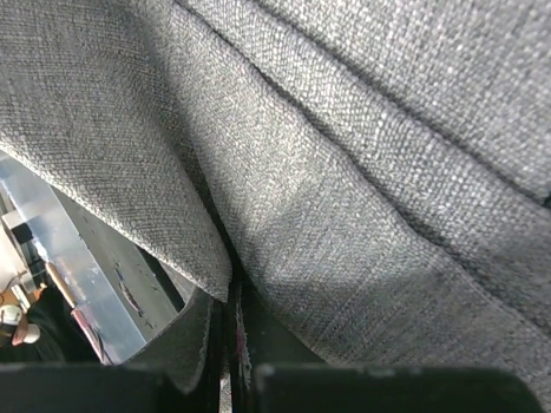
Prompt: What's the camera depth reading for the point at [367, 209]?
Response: 8 cm.

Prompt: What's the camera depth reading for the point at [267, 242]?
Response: 11 cm.

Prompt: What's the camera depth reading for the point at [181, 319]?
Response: 10 cm.

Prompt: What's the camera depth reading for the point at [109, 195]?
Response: 10 cm.

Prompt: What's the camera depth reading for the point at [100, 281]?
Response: 38 cm.

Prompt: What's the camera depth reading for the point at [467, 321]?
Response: 8 cm.

